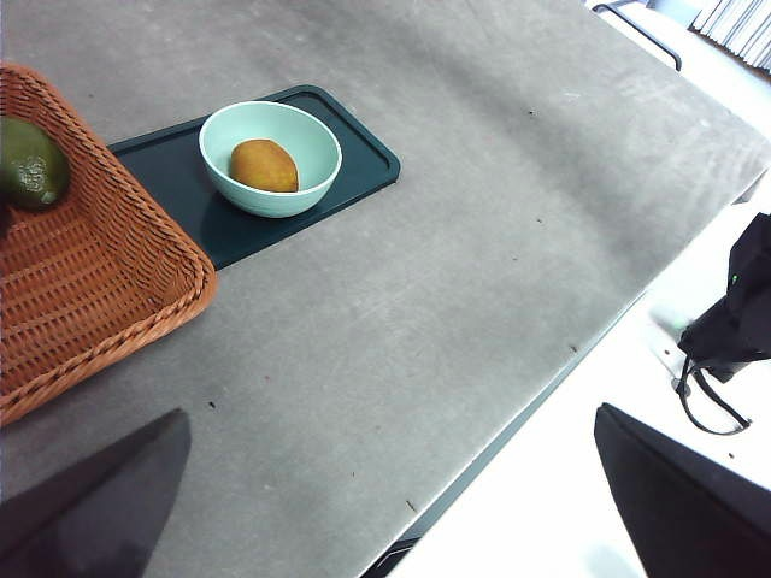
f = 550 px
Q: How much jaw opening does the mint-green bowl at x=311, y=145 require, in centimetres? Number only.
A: 11.9
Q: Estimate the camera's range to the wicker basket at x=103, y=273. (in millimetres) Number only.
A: 421
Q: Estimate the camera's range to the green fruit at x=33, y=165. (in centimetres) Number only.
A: 40.4
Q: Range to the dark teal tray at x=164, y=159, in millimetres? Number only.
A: 515
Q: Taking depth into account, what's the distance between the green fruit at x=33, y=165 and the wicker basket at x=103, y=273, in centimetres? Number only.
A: 9.2
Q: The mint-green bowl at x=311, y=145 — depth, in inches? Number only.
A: 21.0
